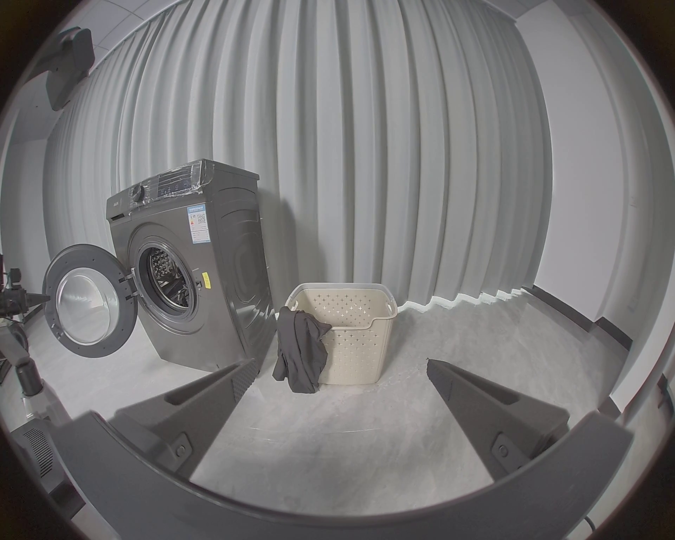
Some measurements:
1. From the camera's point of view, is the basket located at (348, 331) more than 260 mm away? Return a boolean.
true
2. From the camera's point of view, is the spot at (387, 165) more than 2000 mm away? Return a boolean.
false
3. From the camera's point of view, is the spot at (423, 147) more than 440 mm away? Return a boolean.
true
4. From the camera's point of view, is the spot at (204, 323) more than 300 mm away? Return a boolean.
true
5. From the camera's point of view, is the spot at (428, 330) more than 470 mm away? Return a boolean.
true
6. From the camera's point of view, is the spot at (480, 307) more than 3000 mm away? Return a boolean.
false
